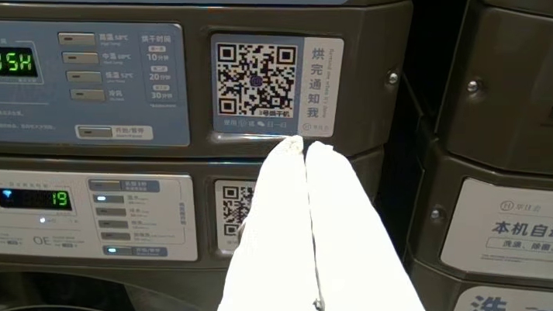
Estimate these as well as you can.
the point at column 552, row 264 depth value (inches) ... 19.3
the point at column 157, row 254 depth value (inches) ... 19.6
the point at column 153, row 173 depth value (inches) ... 17.5
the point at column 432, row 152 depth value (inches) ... 18.8
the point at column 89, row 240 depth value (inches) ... 19.1
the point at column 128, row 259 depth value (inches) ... 19.7
